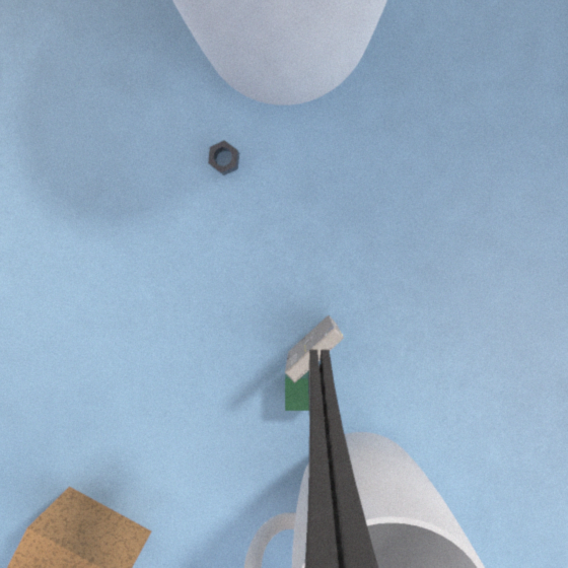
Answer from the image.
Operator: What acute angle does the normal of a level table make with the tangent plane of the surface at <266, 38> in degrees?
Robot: 1
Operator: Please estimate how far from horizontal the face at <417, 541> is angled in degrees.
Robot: 84
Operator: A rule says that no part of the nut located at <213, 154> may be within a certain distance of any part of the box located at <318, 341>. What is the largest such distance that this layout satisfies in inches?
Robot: 5
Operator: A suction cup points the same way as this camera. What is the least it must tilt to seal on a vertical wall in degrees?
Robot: 85
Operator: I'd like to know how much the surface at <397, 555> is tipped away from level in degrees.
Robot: 84
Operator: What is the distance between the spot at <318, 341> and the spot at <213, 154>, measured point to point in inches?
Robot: 6
